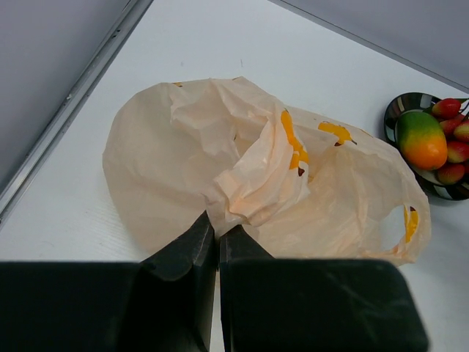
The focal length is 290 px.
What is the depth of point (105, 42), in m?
0.487
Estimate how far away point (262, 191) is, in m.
0.113
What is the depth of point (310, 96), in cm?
52.4
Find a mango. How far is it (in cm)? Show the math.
Location: (421, 139)
Edge pixels: (421, 112), (421, 169)
Apparent size = 169 - 112 = 57 px
True size ≈ 9.9 cm
Distance from the camera = focal length * true size / apparent size = 290 * 9.9 / 57 = 50.4 cm
